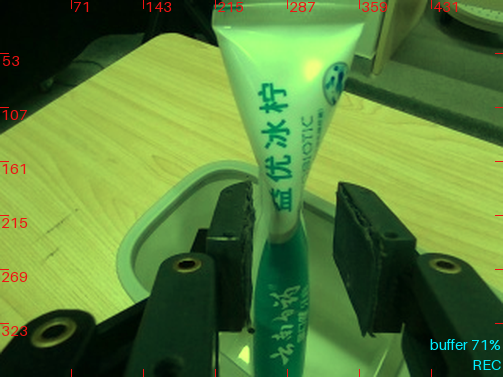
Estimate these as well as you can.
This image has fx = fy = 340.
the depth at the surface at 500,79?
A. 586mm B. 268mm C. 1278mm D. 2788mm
C. 1278mm

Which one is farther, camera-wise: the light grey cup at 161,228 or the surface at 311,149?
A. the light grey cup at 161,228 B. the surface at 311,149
A. the light grey cup at 161,228

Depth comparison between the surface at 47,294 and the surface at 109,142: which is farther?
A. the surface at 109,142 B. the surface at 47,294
A. the surface at 109,142

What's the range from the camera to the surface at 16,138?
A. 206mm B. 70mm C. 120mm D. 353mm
D. 353mm

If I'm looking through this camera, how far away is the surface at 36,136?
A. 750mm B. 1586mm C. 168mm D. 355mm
D. 355mm

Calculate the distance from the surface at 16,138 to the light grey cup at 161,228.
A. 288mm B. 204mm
A. 288mm

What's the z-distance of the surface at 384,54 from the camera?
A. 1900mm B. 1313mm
B. 1313mm

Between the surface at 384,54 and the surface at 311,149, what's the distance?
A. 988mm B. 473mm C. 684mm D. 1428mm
D. 1428mm

